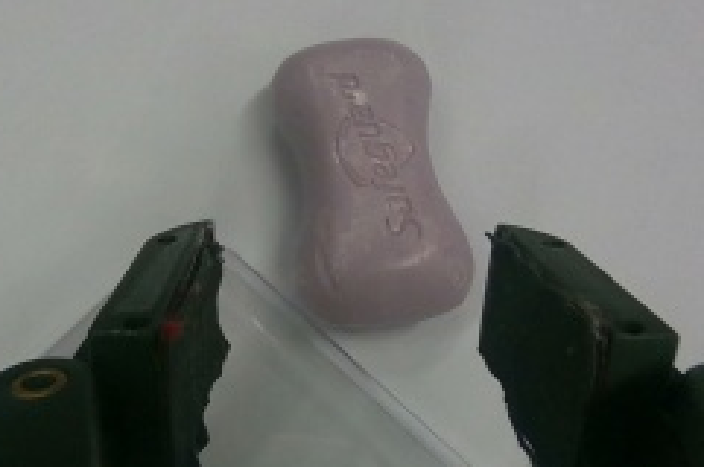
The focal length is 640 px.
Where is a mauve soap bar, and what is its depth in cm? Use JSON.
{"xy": [387, 267], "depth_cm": 17.1}
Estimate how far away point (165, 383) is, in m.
0.076
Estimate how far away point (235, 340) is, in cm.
19.4
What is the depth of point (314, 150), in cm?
18.5
